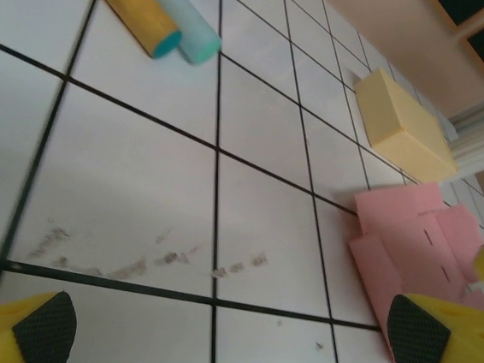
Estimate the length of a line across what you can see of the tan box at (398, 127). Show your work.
Physical size ≈ 17.6 cm
Edge pixels: (355, 88), (451, 175)
Size in the image = √((451 − 355)² + (175 − 88)²) = 130 px
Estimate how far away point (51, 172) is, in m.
0.15
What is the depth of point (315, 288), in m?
0.24
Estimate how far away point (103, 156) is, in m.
0.17
